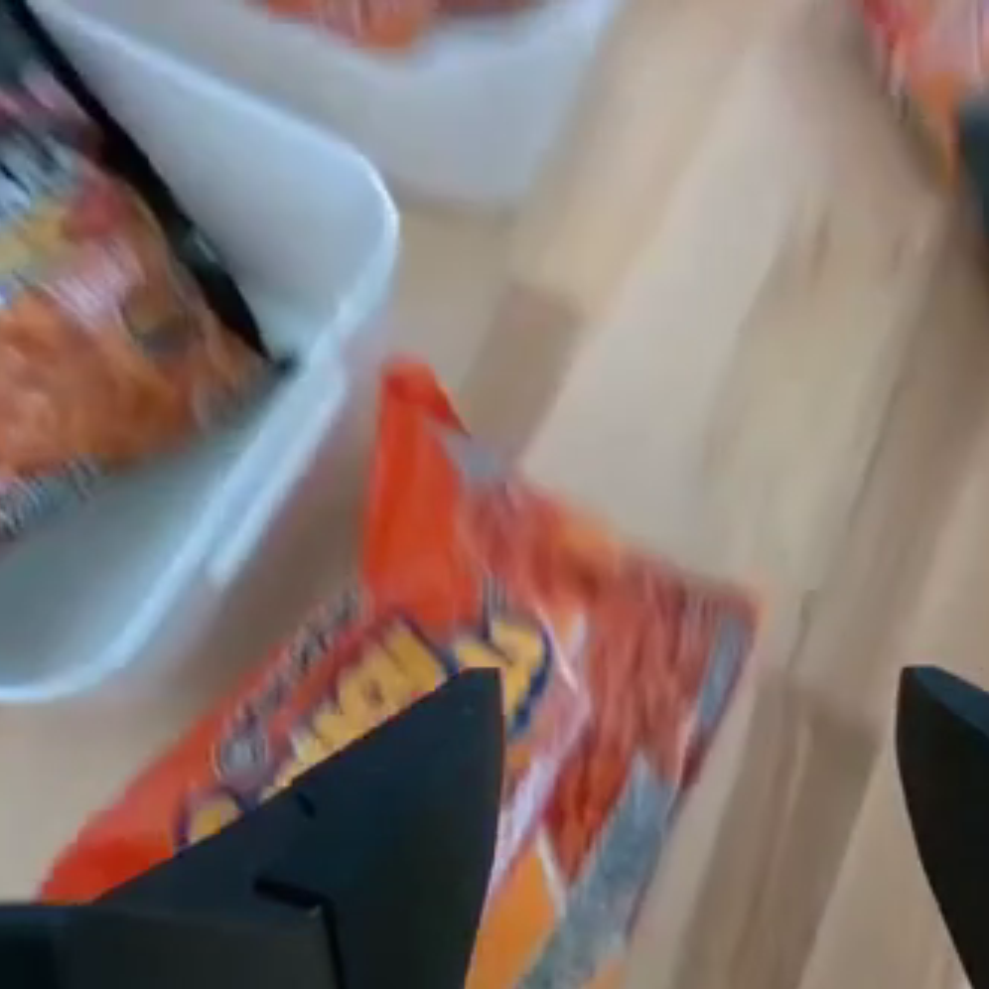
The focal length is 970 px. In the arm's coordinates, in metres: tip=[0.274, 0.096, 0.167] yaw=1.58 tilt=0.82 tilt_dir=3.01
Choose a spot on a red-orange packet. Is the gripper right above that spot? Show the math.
Red-orange packet: pixel (585, 662)
Going straight down, the gripper lands at: (583, 866)
Gap right in the picture ≈ -0.001 m
Gap up in the picture ≈ 0.046 m
Picture right, in the arm's axes = (cos(yaw), sin(yaw)) = (cos(1.58), sin(1.58)) = (-0.009, 1.000)
Picture up, in the arm's axes = (-sin(yaw), cos(yaw)) = (-1.000, -0.009)
Move = gap right × picture right + gap up × picture up = -0.001 × (-0.009, 1.000) + 0.046 × (-1.000, -0.009) = (-0.046, -0.001) m
Goal = tip + move = (0.274, 0.096) + (-0.046, -0.001) = (0.228, 0.095) m
Length of the move = √((-0.046)² + (-0.001)²) = 0.046 m
Lined up (within 0.02 m)? 0.046 ≥ 0.02, so no
